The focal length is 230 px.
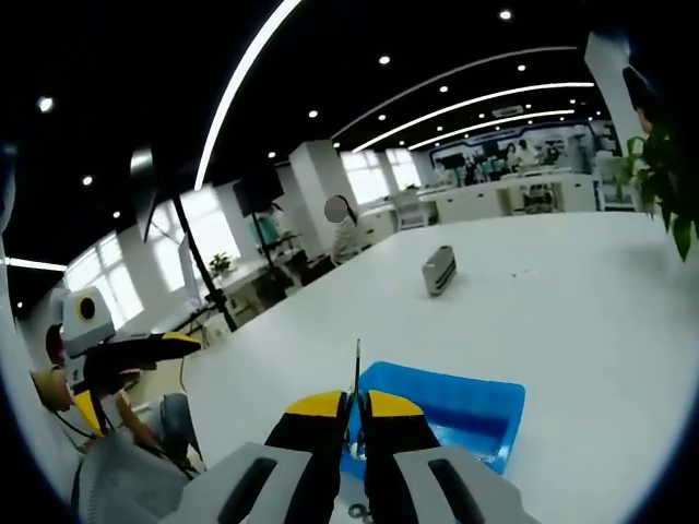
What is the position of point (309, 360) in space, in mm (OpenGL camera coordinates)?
(-76, -144, -387)

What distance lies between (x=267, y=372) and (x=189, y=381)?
258 mm

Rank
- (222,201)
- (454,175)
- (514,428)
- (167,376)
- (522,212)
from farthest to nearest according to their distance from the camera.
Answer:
(454,175)
(222,201)
(522,212)
(167,376)
(514,428)

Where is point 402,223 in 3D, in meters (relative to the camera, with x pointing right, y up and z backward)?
(0.679, 0.770, -3.043)

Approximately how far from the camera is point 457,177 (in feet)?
15.358

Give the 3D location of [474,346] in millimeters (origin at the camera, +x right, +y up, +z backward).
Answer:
(166, -91, -274)

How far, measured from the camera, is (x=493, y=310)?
325 millimetres

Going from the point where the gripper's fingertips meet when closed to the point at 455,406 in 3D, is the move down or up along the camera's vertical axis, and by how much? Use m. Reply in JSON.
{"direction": "down", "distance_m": 0.062}

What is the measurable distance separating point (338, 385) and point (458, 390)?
0.179 meters

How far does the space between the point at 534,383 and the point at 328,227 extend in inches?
169.13

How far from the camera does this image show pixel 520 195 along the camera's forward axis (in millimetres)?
3132

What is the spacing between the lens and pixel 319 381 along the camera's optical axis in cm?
32.4

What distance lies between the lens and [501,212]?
2.098m

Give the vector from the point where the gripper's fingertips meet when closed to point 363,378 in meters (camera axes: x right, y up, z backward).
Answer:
(0.007, -0.044, -0.107)

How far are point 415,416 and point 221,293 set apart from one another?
89.5cm

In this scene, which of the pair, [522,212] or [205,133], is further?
[522,212]

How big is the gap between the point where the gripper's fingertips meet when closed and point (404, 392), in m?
0.130

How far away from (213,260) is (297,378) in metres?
3.059

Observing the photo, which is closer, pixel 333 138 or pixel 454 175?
pixel 333 138

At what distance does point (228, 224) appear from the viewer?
400.9cm

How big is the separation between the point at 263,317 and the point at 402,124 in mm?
5124

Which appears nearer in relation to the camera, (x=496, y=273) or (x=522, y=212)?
(x=496, y=273)

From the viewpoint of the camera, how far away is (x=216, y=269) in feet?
8.994

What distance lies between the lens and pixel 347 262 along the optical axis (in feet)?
3.160

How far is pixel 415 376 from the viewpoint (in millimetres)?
211

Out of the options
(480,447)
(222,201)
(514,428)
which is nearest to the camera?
(514,428)

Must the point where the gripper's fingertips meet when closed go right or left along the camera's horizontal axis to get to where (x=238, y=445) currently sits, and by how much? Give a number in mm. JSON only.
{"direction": "left", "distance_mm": 160}
